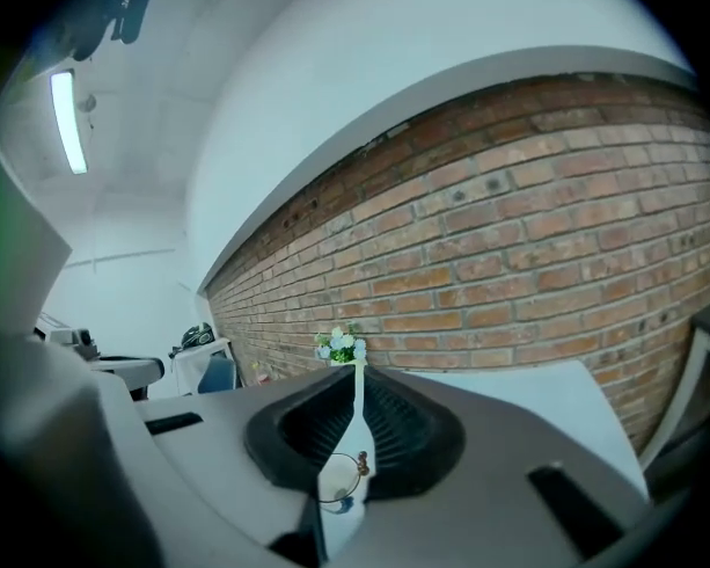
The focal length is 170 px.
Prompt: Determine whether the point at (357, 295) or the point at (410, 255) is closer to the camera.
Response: point at (410, 255)

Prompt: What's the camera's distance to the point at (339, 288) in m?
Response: 0.600

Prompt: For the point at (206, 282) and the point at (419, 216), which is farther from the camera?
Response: point at (206, 282)

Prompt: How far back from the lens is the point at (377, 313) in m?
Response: 0.532

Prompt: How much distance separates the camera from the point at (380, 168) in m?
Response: 0.439

